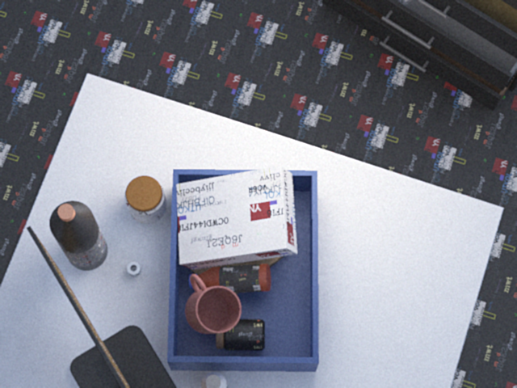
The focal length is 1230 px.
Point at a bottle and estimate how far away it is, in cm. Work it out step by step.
Pixel: (78, 235)
Edges: (59, 245), (98, 226)
Span in the image = sqrt((98 - 59)**2 + (245 - 226)**2) = 43 px
Physical span ~ 8.5 cm
Distance = focal length * physical span / span in the image = 1230 * 8.5 / 43 = 243.1 cm
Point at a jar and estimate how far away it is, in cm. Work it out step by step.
Pixel: (145, 200)
Edges: (126, 205), (164, 193)
Span in the image = sqrt((164 - 126)**2 + (205 - 193)**2) = 40 px
Physical span ~ 8.2 cm
Distance = focal length * physical span / span in the image = 1230 * 8.2 / 40 = 252.2 cm
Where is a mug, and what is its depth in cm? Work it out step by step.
Pixel: (212, 308)
Edges: (188, 300), (238, 320)
Span in the image = sqrt((238 - 188)**2 + (320 - 300)**2) = 54 px
Physical span ~ 10.7 cm
Distance = focal length * physical span / span in the image = 1230 * 10.7 / 54 = 243.7 cm
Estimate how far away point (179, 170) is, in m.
2.537
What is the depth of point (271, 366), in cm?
247.4
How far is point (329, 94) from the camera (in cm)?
367.8
